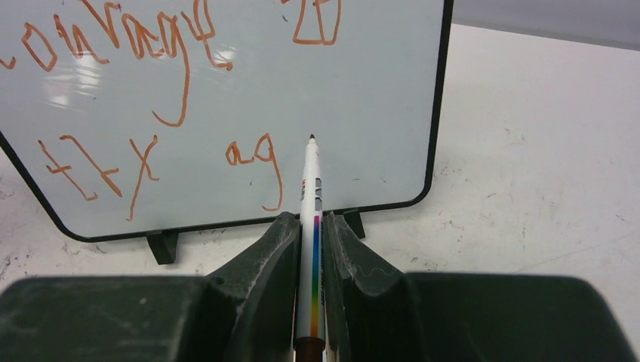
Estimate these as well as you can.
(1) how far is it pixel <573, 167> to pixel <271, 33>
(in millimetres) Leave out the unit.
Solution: 307
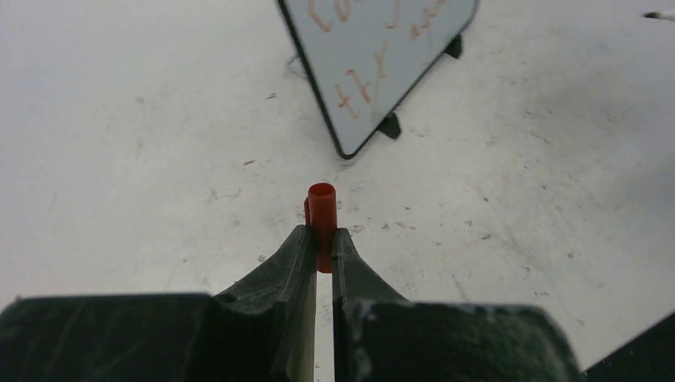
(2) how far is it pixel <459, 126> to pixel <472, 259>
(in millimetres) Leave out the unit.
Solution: 163
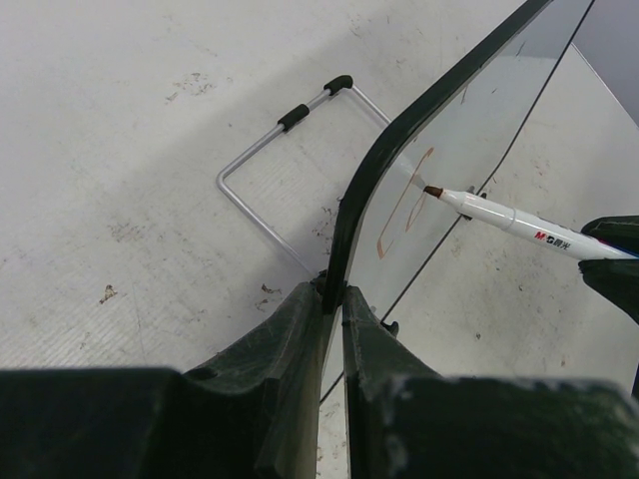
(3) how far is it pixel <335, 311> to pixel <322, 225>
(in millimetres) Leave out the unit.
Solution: 193
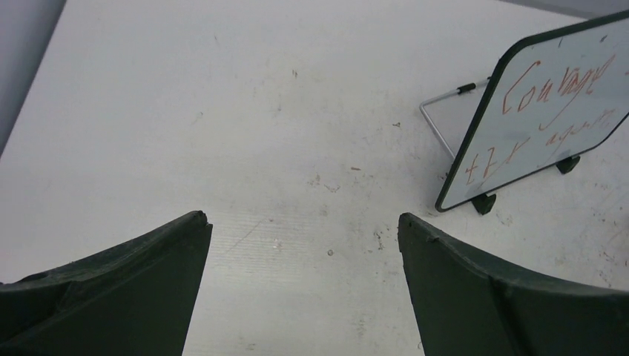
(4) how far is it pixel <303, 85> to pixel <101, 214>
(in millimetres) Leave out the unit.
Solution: 285
